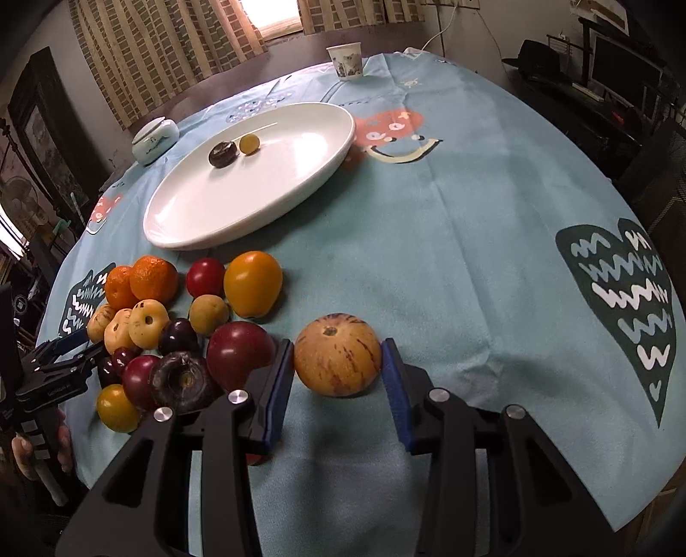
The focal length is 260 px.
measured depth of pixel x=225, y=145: 28.6cm.
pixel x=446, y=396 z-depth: 7.3cm.
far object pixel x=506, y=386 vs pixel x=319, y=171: Pixel x=319, y=171.
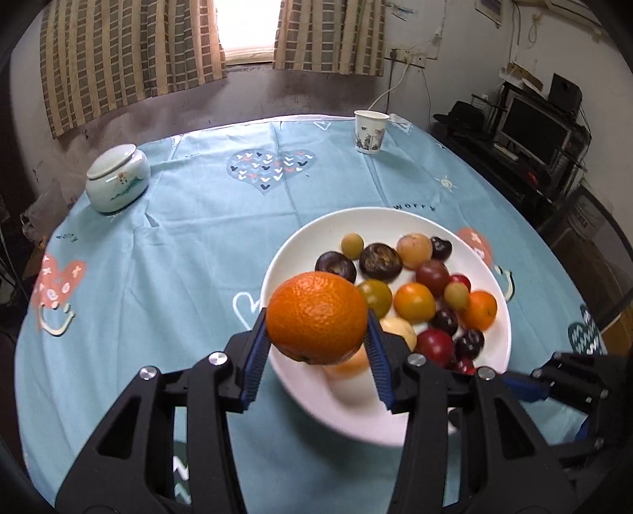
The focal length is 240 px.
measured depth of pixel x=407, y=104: 103.7cm.
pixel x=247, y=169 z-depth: 40.3cm.
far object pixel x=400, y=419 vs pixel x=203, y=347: Pixel x=203, y=347.
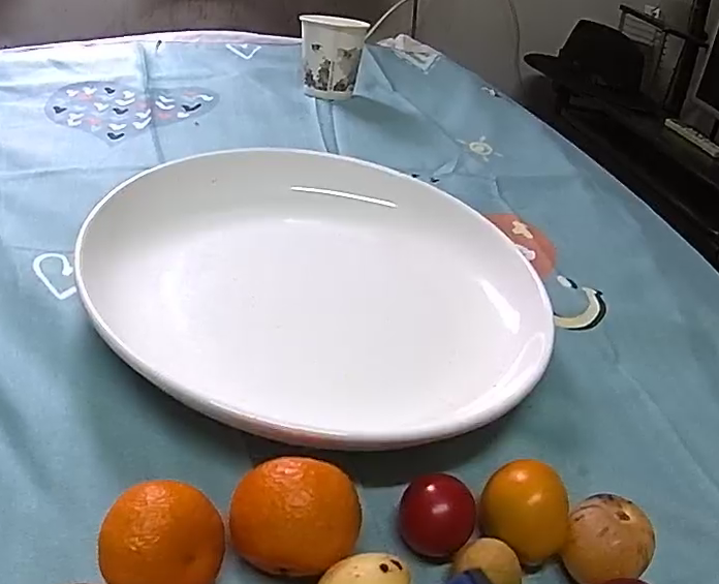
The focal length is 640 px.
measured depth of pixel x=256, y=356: 30.2cm.
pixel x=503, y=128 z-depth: 63.0cm.
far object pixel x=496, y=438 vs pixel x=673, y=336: Pixel x=673, y=336.
